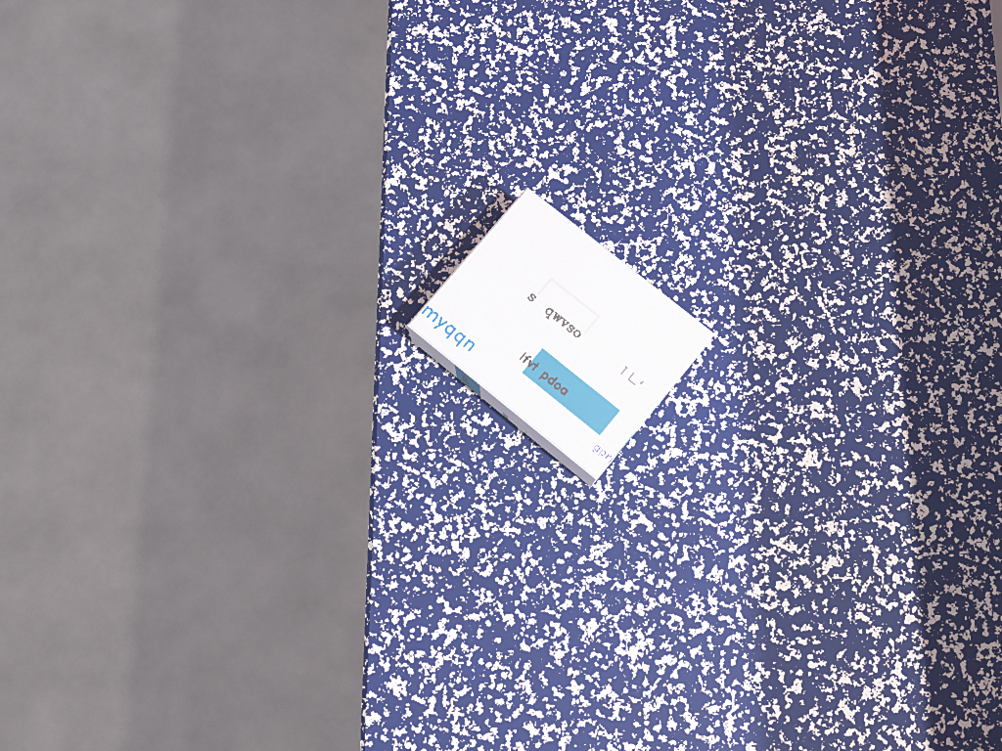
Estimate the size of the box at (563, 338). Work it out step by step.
Actual span ~ 8.8 cm
Edges: (465, 258), (652, 410)
Span in the image = sqrt((652 - 465)**2 + (410 - 258)**2) = 241 px
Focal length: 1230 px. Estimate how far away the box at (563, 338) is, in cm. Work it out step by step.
Distance from the camera = focal length * actual span / span in the image = 1230 * 8.8 / 241 = 44.9 cm
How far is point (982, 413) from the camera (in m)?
0.466
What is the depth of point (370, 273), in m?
1.181
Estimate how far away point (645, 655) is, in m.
0.448
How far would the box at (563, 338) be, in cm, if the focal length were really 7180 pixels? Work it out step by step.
Distance from the camera = focal length * actual span / span in the image = 7180 * 8.8 / 241 = 262.2 cm
